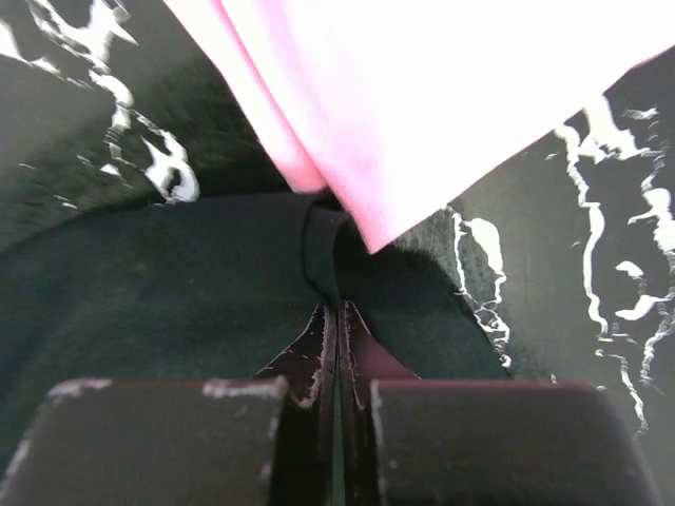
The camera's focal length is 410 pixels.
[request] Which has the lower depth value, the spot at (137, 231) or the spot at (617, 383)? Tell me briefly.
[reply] That would be the spot at (137, 231).
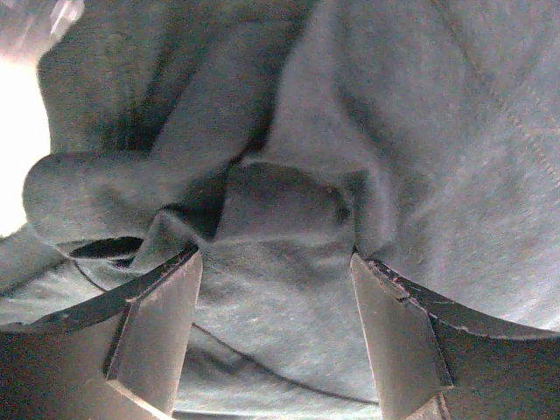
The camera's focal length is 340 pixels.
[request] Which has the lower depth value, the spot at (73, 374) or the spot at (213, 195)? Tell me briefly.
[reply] That would be the spot at (73, 374).
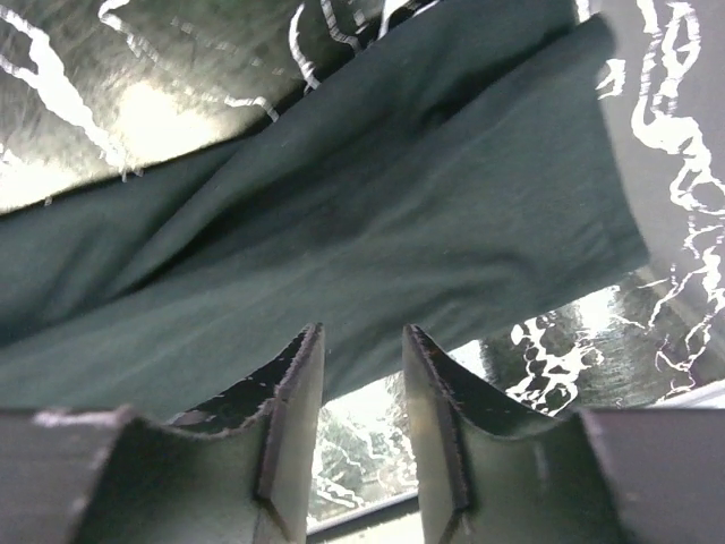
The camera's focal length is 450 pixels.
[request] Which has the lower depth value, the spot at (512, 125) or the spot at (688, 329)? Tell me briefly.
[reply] That would be the spot at (512, 125).
